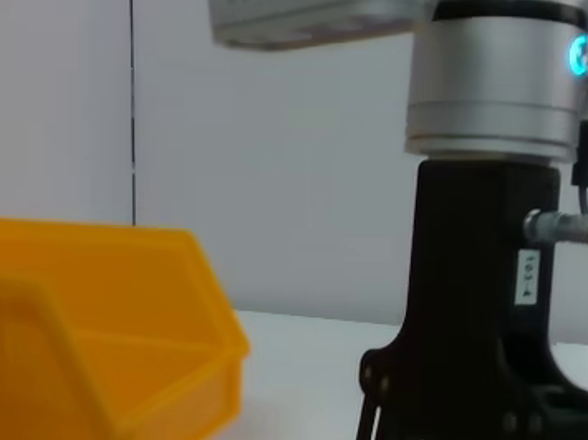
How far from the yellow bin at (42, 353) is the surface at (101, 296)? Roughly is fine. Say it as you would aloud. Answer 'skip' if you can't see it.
One hundred thirty-four millimetres.
